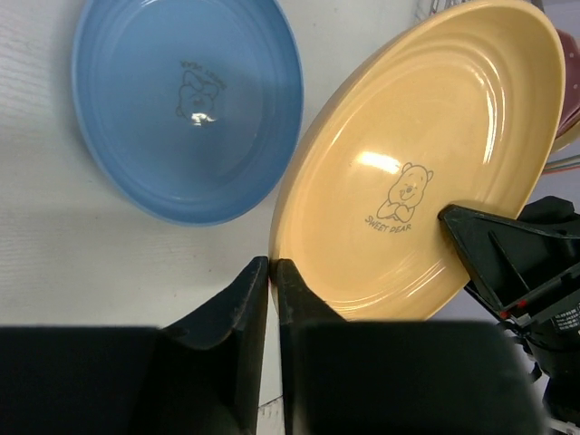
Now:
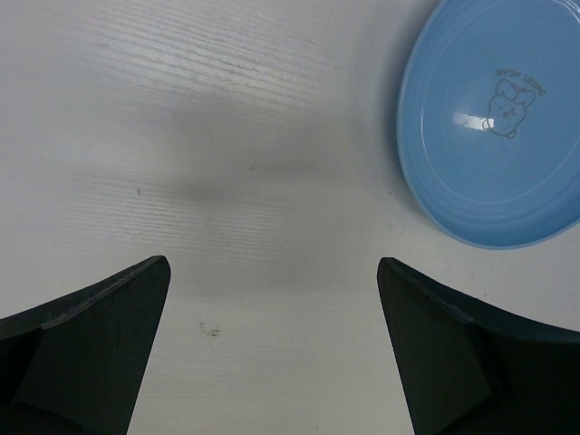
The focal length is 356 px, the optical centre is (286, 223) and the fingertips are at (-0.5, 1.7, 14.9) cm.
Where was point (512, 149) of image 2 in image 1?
[208, 137]
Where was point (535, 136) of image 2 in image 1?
[224, 124]
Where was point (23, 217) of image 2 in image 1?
out of view
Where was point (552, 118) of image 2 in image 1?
[235, 109]
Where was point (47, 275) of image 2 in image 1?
out of view
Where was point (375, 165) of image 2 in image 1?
[65, 152]
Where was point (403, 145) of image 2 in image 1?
[89, 136]
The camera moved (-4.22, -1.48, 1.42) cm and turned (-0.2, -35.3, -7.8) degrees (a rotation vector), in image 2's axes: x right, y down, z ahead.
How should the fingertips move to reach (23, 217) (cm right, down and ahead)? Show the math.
Match in image 1: out of view, so can't triangulate
Estimated depth: about 21.8 cm
Right of the camera: about -16.4 cm
Down from the camera: about -0.4 cm
From the fingertips = (right, down, depth) - fingertips = (-16.4, -0.4, 21.8) - (-0.5, 1.7, 14.9) = (-15.9, -2.1, 6.9) cm
Between the fingers? no
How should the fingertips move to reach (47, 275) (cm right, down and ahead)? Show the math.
Match in image 1: out of view, so can't triangulate
Estimated depth: about 23.2 cm
Right of the camera: about -15.8 cm
Down from the camera: about 3.4 cm
From the fingertips = (right, down, depth) - fingertips = (-15.8, 3.4, 23.2) - (-0.5, 1.7, 14.9) = (-15.3, 1.7, 8.3) cm
Between the fingers? no
